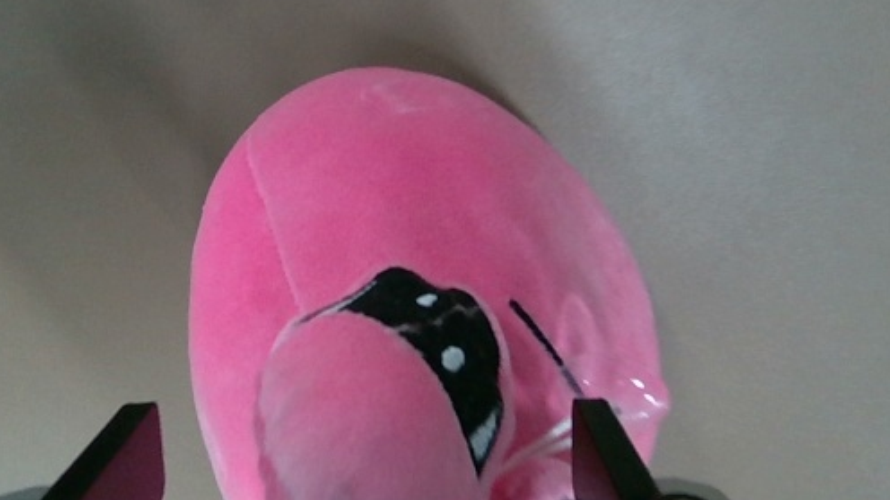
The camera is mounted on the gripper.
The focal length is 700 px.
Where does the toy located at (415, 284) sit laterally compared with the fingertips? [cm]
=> For the toy located at (415, 284): 1.2 centimetres right.
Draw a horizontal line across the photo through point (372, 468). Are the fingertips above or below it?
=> The fingertips appear above point (372, 468) in the photo.
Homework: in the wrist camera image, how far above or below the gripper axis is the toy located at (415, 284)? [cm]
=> About 1.9 centimetres up.
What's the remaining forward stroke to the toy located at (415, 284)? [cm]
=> 4.2 centimetres or so.
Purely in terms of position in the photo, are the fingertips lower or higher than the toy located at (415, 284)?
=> The fingertips are lower in the photo.
